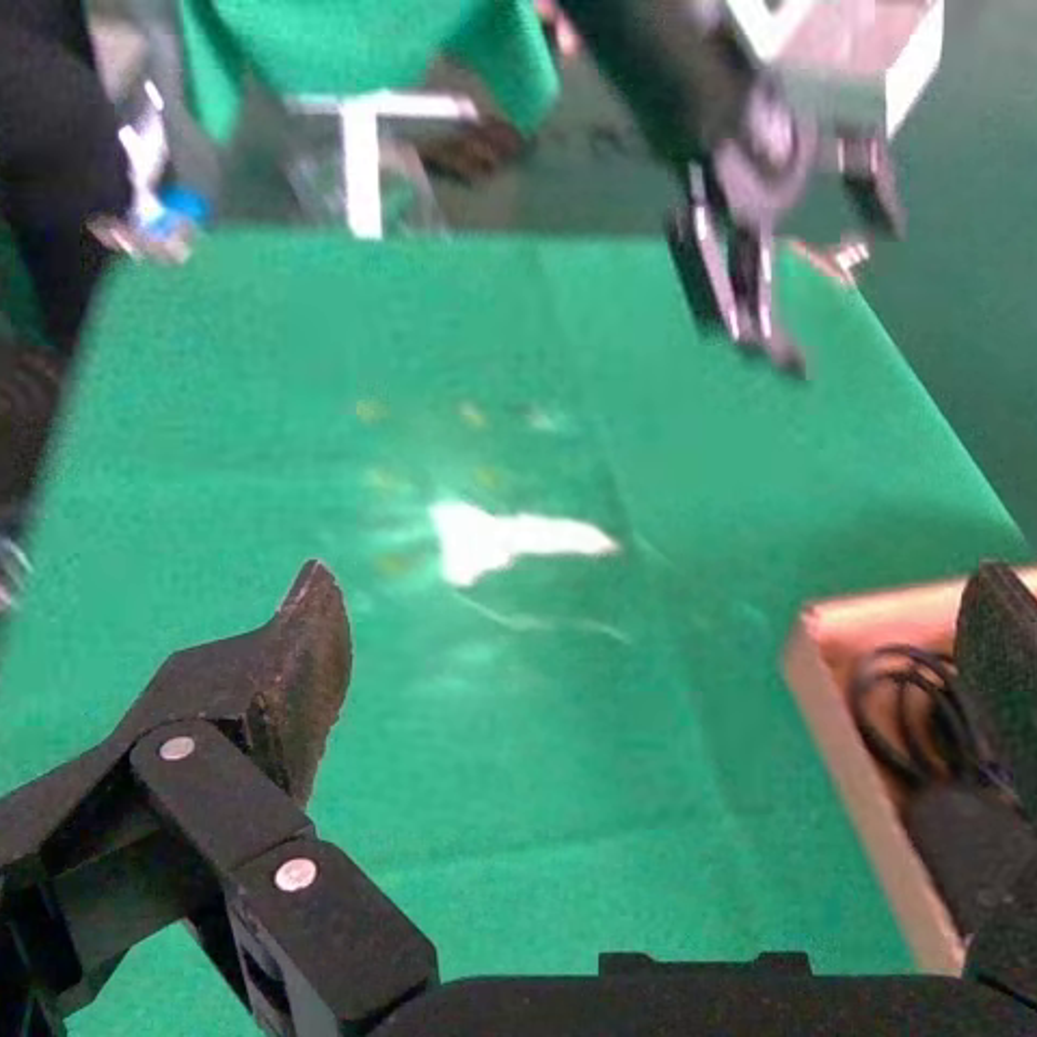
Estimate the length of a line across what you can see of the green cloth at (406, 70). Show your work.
Actual size: about 59.5 cm
Edges: (189, 70), (554, 70)
Size in the image = 554 - 189 = 365 px
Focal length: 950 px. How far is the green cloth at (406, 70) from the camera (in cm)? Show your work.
Distance = focal length * actual size / size in the image = 950 * 59.5 / 365 = 154.9 cm
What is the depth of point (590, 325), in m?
0.720
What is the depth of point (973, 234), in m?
2.441
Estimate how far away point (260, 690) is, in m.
0.111
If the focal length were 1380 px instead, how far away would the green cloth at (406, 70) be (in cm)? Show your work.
Distance = focal length * actual size / size in the image = 1380 * 59.5 / 365 = 225.0 cm
